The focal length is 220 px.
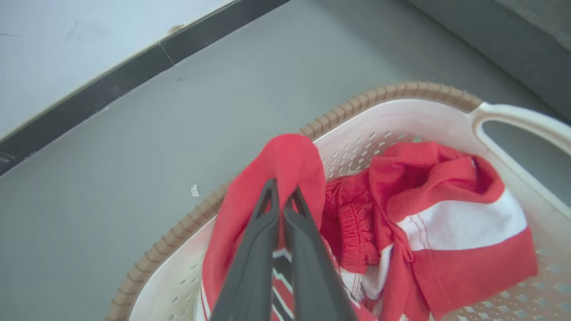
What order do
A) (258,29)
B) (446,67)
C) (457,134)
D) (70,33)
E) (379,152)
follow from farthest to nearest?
(258,29) → (446,67) → (70,33) → (379,152) → (457,134)

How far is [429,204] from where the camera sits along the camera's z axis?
0.494 ft

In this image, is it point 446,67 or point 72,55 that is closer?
point 72,55

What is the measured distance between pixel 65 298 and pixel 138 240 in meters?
0.114

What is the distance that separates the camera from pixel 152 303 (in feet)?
0.419

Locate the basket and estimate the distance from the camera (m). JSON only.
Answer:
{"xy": [178, 227], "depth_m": 0.124}

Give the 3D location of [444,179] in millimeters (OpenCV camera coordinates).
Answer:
(103, 16, 136)

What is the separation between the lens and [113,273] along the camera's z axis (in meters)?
0.257

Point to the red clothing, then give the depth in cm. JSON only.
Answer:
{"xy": [392, 209], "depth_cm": 16.2}

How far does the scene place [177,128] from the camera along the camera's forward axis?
12.83 inches

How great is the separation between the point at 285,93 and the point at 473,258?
284 mm

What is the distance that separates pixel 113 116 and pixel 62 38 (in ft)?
0.407

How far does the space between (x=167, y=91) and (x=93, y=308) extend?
1.021ft

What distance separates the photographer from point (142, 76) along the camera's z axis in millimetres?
353

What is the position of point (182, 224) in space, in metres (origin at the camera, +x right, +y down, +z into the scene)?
(-0.059, 0.041, 0.124)

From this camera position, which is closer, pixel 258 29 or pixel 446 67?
pixel 446 67

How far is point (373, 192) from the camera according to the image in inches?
6.93

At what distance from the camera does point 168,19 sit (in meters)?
0.314

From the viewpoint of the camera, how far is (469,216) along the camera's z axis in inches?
5.48
